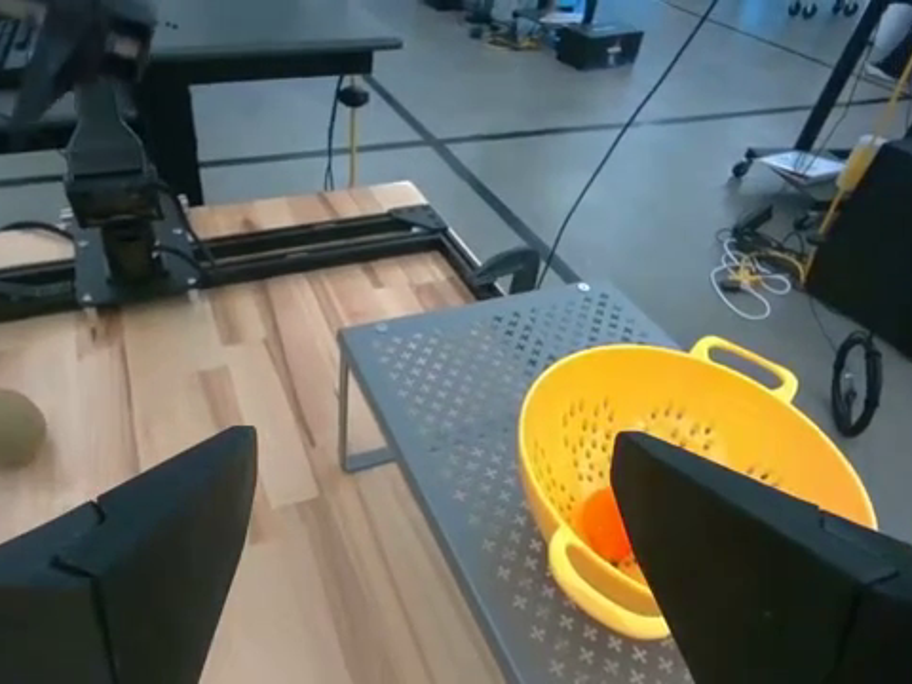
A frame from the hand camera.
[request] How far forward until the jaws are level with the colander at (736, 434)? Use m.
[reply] 0.191
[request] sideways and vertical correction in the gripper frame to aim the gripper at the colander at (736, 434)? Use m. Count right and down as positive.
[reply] 0.173, 0.100
